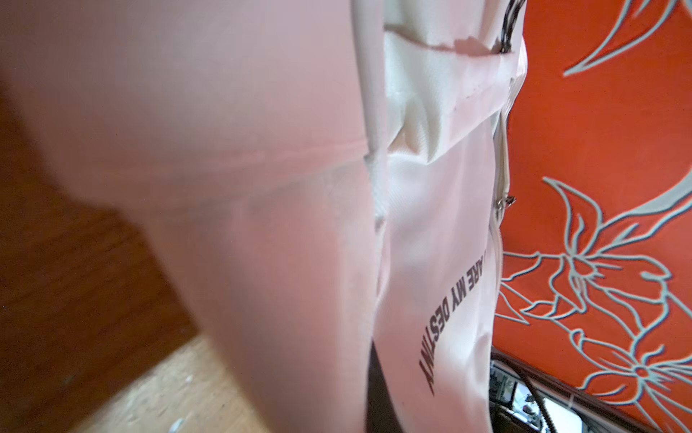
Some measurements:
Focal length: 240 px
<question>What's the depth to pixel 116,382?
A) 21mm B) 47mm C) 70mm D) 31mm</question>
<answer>C</answer>
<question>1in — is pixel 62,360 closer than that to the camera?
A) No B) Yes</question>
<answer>A</answer>
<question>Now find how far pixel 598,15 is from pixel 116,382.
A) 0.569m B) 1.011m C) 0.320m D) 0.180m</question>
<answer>A</answer>
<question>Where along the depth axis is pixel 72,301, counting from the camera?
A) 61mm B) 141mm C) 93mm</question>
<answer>A</answer>
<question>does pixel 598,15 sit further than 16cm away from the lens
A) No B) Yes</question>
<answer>B</answer>
